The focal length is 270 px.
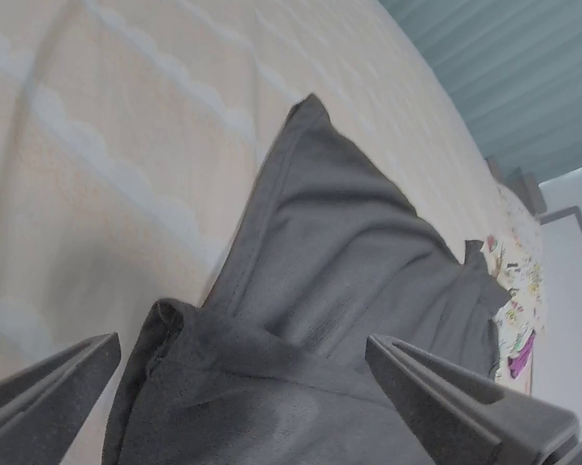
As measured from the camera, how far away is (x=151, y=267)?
108 millimetres

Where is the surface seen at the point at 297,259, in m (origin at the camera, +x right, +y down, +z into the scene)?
(0.004, 0.016, 0.161)

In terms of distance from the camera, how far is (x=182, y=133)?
5.28 inches

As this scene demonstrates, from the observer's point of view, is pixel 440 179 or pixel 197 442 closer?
pixel 197 442

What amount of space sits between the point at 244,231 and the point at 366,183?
5.33 inches

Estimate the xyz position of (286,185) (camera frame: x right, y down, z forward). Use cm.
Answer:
(-0.3, -3.0, 17.1)

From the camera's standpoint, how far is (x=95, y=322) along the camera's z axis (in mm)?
87

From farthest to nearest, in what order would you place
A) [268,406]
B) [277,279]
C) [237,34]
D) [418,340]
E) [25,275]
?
[418,340] → [237,34] → [277,279] → [268,406] → [25,275]

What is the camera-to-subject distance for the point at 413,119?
45.8cm

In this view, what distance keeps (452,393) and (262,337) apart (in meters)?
0.082

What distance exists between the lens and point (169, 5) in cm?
15.2

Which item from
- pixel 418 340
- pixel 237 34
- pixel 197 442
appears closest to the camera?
pixel 197 442

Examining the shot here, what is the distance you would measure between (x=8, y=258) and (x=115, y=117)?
0.274 ft

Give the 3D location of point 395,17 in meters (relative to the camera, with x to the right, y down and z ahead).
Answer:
(0.590, -1.083, 1.126)

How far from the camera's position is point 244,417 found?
0.109 m

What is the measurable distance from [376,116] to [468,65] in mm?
1438

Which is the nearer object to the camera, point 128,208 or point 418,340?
point 128,208

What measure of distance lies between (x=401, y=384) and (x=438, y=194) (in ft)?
1.353

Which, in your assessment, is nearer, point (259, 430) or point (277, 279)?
point (259, 430)

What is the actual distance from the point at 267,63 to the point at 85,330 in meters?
0.233

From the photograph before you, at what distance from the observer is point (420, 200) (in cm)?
35.5

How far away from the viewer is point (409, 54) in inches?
29.36

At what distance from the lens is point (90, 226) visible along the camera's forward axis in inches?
3.65
